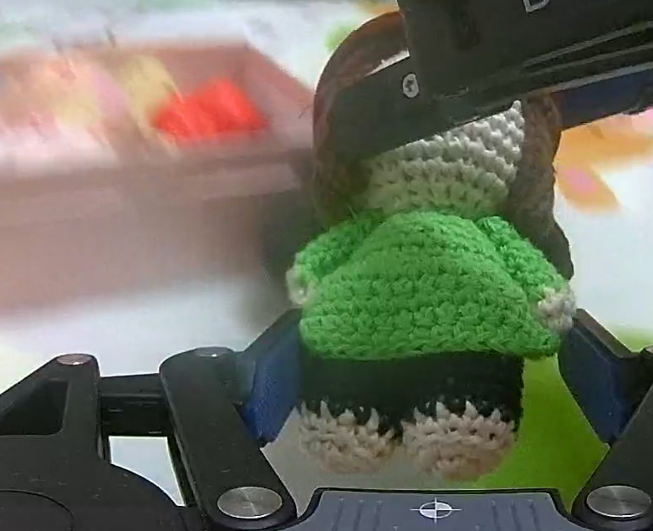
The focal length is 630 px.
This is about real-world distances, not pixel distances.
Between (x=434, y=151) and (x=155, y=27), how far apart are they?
617 mm

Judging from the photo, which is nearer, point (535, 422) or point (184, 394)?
point (184, 394)

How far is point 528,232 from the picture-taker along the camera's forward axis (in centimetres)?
13.9

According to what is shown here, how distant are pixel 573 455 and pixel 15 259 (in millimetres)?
234

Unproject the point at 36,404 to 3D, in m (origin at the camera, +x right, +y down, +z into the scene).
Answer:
(-0.046, 0.023, 0.090)

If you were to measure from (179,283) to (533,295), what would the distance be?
7.68 inches

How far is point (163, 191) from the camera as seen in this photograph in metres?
0.263

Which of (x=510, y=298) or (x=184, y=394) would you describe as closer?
(x=184, y=394)

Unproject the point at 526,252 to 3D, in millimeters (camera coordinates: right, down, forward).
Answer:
(42, -2, 129)

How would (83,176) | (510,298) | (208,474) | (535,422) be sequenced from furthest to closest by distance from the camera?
(83,176) → (535,422) → (510,298) → (208,474)

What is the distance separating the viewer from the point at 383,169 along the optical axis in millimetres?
136

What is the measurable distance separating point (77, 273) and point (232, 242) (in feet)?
0.243

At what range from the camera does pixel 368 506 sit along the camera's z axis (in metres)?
0.066

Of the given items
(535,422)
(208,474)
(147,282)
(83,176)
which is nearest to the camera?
(208,474)

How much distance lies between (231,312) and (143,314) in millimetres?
39

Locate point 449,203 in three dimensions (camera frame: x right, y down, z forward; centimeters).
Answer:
(2.7, -1.3, 13.5)

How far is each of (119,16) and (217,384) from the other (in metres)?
0.723

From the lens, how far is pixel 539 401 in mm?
224

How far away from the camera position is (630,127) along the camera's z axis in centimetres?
51.9

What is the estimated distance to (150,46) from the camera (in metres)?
0.409

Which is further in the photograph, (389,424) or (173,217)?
(173,217)

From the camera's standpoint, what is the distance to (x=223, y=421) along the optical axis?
0.279 feet

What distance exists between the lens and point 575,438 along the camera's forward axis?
208mm
